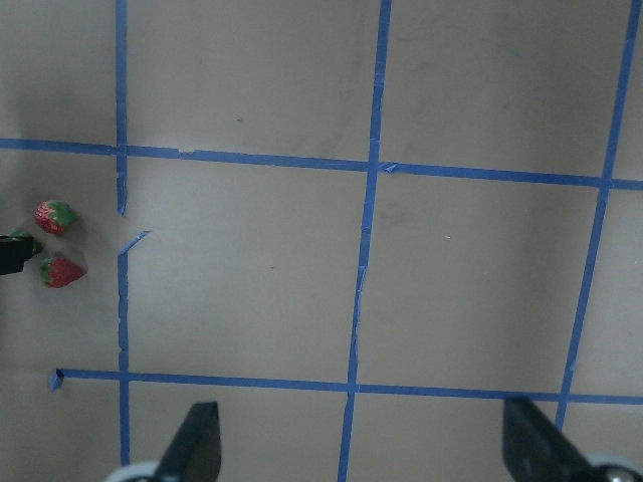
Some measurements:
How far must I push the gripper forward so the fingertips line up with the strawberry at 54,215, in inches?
10.8 in
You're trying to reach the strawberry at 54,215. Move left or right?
Left
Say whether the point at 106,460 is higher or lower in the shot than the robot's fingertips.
Lower
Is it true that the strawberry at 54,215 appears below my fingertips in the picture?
No
